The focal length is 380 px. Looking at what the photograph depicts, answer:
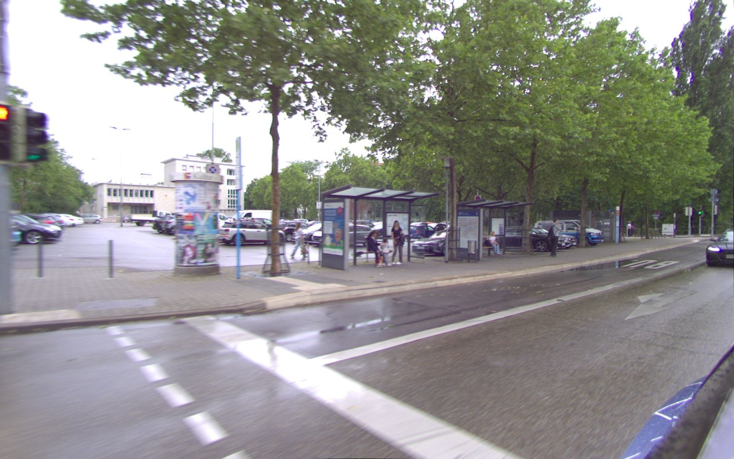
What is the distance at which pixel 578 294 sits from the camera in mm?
8689

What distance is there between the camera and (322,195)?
534 inches

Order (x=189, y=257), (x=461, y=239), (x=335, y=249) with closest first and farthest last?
(x=189, y=257), (x=335, y=249), (x=461, y=239)

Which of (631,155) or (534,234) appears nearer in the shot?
(534,234)

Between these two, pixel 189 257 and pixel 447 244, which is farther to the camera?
pixel 447 244

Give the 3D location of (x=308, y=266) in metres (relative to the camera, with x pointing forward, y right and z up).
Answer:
(13.60, -1.93, -1.41)

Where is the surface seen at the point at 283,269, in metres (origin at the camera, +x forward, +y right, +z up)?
(12.06, -2.48, -1.37)

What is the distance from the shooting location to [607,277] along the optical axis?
1189cm

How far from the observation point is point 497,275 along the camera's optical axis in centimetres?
1216

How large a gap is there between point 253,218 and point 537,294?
728 inches

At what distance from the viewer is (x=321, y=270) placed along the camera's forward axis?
12.1 meters

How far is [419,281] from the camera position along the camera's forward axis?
9891 millimetres

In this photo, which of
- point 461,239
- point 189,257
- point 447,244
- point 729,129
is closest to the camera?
point 189,257

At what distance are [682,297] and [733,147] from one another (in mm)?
50070

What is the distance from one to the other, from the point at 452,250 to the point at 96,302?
13.5 m

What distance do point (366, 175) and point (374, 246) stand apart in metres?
58.5

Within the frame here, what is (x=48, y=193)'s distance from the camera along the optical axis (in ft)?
165

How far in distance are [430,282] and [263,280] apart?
4.33 m

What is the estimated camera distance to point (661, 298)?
826 cm

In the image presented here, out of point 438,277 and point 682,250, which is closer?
point 438,277

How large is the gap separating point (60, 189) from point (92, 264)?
158 ft

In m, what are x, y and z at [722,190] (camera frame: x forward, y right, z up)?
(37.97, 36.08, 3.36)

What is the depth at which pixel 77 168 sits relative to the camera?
59.5 meters
